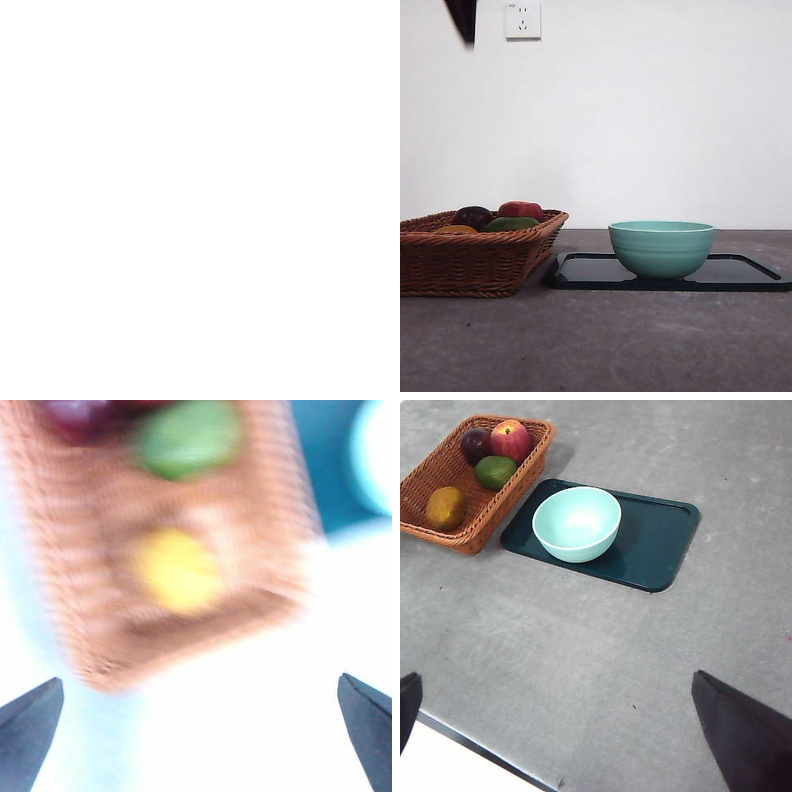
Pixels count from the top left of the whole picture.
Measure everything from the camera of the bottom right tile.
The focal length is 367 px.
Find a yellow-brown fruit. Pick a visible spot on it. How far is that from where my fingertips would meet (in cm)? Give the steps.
Where the fingertips would meet: pixel (559, 683), depth ≈ 12.3 cm
Yellow-brown fruit: pixel (446, 507), depth ≈ 56.4 cm
Forward = object depth − fingertip depth = 56.4 − 12.3 = 44.1 cm
Right of the fingertips ≈ -17.0 cm
Down from the fingertips ≈ -16.4 cm
Distance = √(forward² + right² + down²) = √(44.1² + (-17.0)² + (-16.4)²) = 50.0 cm
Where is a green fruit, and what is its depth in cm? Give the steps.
Location: (495, 472)
Edge pixels: (480, 484), (508, 457)
Apparent size = √((508 − 480)² + (484 − 457)²) = 39 px
Actual size ≈ 6.4 cm
Depth = focal length × actual size ÷ apparent size = 367 × 6.4 ÷ 39 = 60.2 cm
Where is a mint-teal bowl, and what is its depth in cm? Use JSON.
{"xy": [576, 522], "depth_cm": 54.4}
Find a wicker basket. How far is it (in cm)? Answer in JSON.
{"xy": [412, 502], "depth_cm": 61.6}
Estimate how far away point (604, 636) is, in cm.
45.0
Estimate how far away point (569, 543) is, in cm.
53.8
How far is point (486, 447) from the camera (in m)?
0.631
